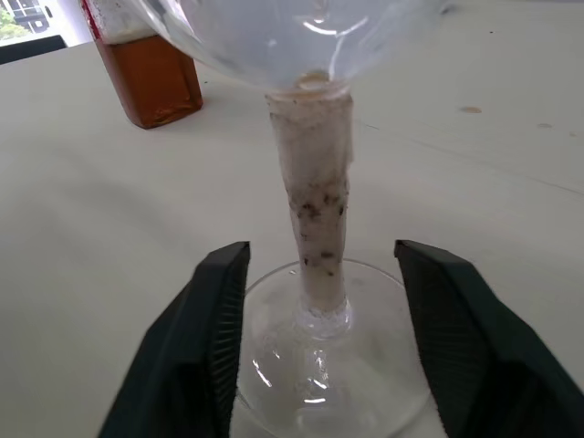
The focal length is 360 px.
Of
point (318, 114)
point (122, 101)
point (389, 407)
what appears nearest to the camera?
point (318, 114)

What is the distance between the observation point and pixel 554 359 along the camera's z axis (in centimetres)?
6.1

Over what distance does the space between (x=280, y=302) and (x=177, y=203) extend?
92mm

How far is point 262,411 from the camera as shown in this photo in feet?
0.333

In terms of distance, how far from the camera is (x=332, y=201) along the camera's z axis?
0.072 metres

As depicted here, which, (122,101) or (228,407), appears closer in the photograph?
(228,407)

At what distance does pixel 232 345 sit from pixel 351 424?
4.6 cm

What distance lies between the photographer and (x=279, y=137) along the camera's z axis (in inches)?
2.53

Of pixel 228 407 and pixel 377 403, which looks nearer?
pixel 228 407

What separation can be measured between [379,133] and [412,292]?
5.90 inches

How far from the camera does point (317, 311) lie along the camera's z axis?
11.4cm

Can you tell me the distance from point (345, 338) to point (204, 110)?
0.230 m

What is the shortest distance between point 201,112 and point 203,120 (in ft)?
0.055

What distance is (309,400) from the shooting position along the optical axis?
10.3cm

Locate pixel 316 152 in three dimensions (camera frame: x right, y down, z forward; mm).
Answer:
(5, -13, 66)

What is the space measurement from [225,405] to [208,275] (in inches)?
1.00

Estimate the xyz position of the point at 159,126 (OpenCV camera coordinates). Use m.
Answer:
(-0.098, -0.072, 0.272)

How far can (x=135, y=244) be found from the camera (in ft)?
0.540

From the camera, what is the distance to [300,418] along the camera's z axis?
0.326ft

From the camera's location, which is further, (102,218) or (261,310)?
(102,218)

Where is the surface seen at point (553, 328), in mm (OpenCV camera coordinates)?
(79, 32, 106)

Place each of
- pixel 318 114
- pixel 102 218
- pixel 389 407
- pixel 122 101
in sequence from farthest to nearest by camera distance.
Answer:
pixel 122 101, pixel 102 218, pixel 389 407, pixel 318 114

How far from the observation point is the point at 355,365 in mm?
107
